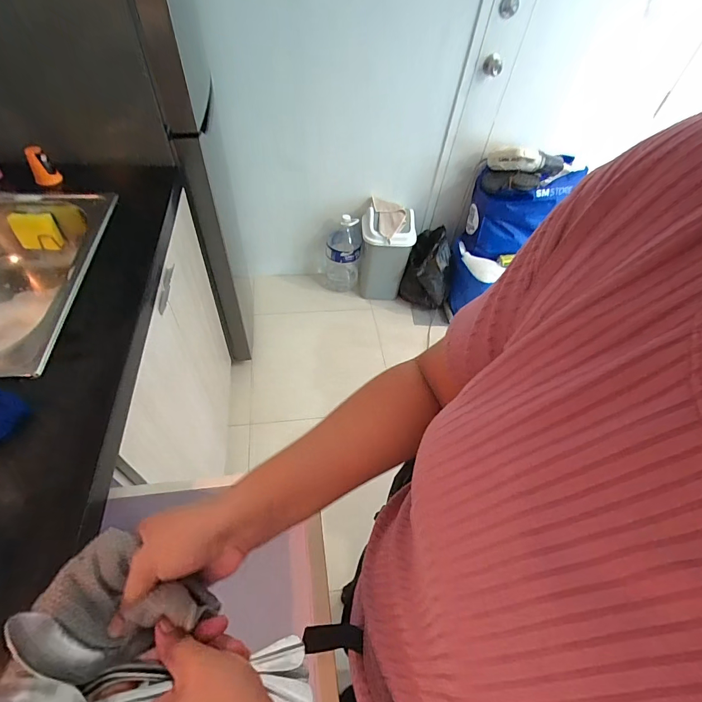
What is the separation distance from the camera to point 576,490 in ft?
0.602

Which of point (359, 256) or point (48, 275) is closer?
point (48, 275)

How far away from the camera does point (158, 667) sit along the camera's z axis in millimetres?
257

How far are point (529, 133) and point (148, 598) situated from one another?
5.583 feet

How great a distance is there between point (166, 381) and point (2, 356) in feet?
0.766

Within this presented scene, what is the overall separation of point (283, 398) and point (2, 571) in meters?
1.079

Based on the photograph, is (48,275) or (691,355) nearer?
(691,355)

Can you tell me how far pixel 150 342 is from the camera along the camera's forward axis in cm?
68.5

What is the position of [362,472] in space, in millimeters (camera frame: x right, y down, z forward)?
(11, 115, 353)

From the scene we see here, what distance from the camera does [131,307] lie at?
690mm

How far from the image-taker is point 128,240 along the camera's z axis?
774 millimetres

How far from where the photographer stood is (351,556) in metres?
1.157

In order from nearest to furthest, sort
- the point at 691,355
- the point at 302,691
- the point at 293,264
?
the point at 691,355, the point at 302,691, the point at 293,264

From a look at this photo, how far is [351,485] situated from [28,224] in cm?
86.1

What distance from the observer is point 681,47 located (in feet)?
4.145

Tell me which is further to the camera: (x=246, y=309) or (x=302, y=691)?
(x=246, y=309)

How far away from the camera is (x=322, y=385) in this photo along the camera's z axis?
1617 mm

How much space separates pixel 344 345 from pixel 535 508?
1574mm

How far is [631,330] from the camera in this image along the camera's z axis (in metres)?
0.165

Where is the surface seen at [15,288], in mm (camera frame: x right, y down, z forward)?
(-720, -133, 803)

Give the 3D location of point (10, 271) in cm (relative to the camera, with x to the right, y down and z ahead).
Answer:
(-72.2, -16.9, 79.4)

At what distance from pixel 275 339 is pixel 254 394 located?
300mm

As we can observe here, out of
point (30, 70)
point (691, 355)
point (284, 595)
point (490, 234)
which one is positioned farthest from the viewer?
point (490, 234)
